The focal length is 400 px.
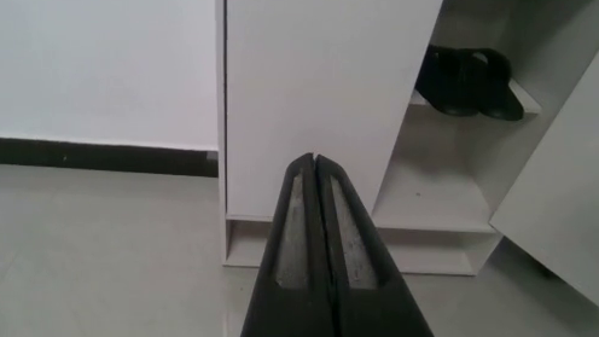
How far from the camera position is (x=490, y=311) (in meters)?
0.733

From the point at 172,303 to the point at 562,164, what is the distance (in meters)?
0.639

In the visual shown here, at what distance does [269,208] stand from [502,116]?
0.360 m

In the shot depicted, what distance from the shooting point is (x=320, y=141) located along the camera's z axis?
1.784ft

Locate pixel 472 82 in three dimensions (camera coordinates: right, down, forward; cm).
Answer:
(26.4, -13.1, 62.0)

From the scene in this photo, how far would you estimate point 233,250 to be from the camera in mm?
730

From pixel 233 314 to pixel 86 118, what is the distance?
0.498 m

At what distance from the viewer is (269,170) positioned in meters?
0.565

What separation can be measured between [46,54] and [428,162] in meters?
0.760

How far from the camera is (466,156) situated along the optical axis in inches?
32.40

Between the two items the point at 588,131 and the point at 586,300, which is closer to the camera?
the point at 588,131

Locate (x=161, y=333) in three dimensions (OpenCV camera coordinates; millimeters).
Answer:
(-224, 267, 614)

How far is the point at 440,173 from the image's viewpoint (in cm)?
79.3

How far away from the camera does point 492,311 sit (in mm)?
734

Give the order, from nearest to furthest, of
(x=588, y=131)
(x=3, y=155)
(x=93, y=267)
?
(x=588, y=131)
(x=93, y=267)
(x=3, y=155)

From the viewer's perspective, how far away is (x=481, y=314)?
727 mm

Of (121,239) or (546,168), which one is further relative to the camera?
(121,239)

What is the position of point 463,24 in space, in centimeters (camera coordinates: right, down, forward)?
(29.1, -25.6, 72.8)

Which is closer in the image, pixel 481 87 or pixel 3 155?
pixel 481 87

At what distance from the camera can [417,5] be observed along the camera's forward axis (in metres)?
0.441

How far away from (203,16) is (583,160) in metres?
0.622

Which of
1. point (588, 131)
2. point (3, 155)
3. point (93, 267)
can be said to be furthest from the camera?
point (3, 155)

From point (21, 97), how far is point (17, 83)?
0.028m
